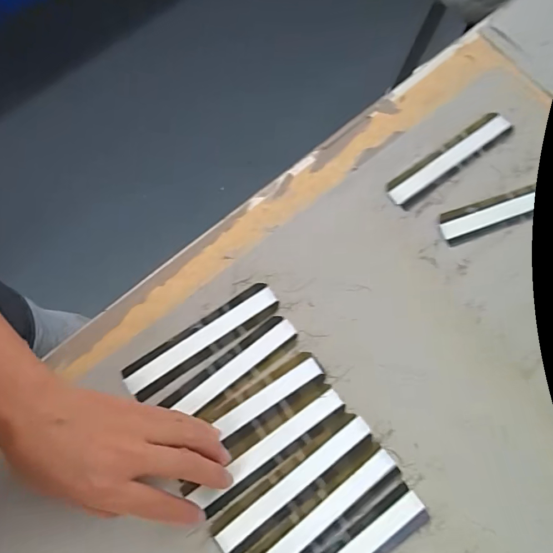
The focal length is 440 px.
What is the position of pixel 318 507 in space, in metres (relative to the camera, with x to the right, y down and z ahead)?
(0.032, 0.177, 0.338)

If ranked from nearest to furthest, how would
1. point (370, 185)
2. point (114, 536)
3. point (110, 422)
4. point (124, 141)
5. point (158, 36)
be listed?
point (110, 422) → point (114, 536) → point (370, 185) → point (158, 36) → point (124, 141)

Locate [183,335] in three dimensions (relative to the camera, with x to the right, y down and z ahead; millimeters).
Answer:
(-79, 50, 376)

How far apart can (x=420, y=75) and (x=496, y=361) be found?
0.28 metres

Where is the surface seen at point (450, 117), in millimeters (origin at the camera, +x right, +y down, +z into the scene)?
(169, -154, 429)

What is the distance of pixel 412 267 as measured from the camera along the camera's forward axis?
15.41 inches

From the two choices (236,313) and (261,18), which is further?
(261,18)

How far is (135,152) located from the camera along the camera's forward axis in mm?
1829

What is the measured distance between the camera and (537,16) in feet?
1.48

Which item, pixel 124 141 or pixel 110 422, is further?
pixel 124 141

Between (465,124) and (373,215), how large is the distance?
0.431 ft

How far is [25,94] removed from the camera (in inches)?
65.62

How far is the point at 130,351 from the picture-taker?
1.219 feet

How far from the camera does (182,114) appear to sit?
1764 mm

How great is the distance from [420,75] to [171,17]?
142.5cm

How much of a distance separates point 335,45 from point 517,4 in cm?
146.3

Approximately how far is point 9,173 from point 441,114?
1841 mm

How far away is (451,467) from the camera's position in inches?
13.58

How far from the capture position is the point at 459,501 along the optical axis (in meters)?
0.34

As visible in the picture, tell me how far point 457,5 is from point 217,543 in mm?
998

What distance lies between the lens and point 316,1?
64.21 inches

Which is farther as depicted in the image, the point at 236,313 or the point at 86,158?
the point at 86,158

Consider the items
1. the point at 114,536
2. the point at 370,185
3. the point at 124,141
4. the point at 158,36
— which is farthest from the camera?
the point at 124,141
